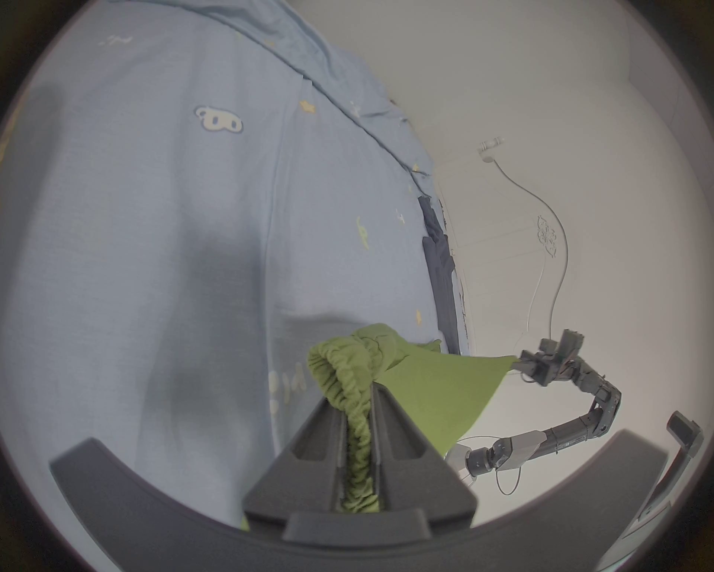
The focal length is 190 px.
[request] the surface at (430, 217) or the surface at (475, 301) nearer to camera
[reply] the surface at (430, 217)
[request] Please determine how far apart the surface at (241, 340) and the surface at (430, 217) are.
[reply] 27.6 in
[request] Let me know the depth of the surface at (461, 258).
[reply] 40.4 in
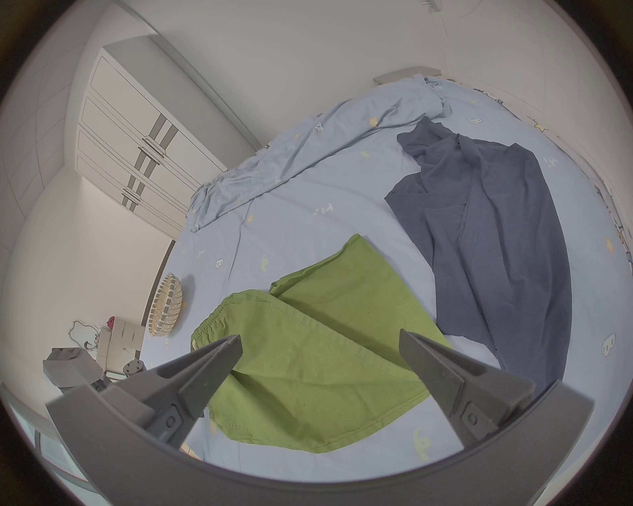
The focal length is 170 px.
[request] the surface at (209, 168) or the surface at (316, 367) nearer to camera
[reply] the surface at (316, 367)
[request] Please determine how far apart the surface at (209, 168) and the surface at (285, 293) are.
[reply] 51.2 in
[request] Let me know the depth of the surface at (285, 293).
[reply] 12.8 in
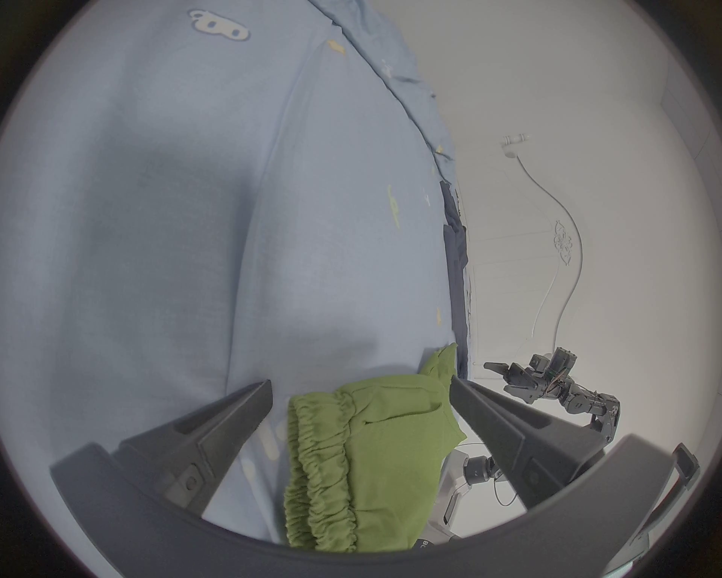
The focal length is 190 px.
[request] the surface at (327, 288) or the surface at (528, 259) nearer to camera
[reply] the surface at (327, 288)
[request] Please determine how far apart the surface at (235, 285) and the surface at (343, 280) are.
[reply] 2.7 in
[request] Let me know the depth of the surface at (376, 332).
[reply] 6.1 in
